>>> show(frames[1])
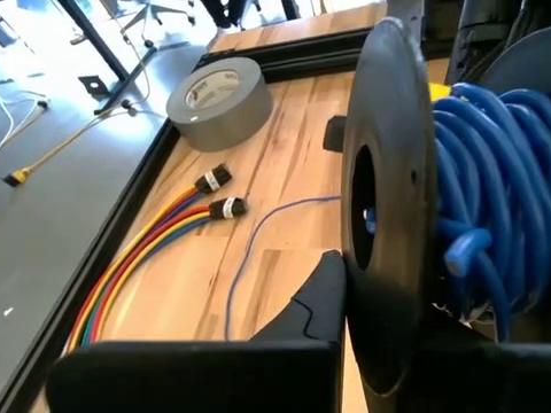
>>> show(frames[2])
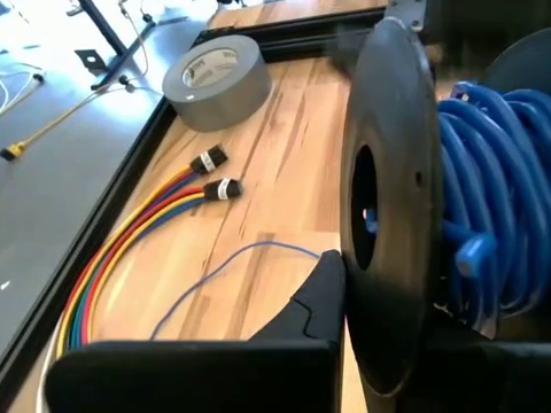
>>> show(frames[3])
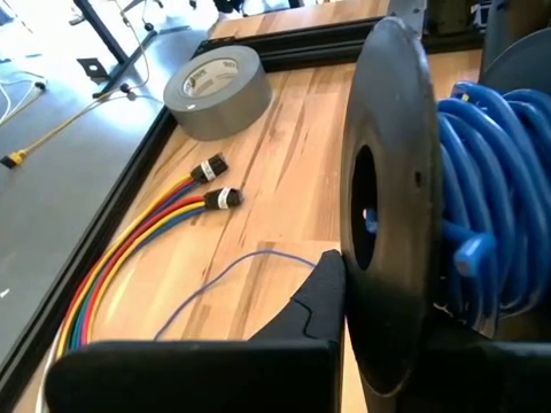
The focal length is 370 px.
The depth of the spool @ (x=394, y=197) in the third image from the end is 0.068 meters.
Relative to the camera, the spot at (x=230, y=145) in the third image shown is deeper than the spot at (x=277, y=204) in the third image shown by 0.086 meters.
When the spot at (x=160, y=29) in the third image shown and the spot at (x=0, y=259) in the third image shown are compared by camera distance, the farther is the spot at (x=160, y=29) in the third image shown.
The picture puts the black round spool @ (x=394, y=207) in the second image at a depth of 0.069 meters.
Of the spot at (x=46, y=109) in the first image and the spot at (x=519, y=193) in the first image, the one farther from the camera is the spot at (x=46, y=109) in the first image.
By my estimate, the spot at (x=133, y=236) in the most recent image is 0.419 meters from the camera.
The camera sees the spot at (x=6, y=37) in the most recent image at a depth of 3.759 meters.
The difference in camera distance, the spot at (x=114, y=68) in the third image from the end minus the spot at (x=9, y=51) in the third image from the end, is -1.084 meters.
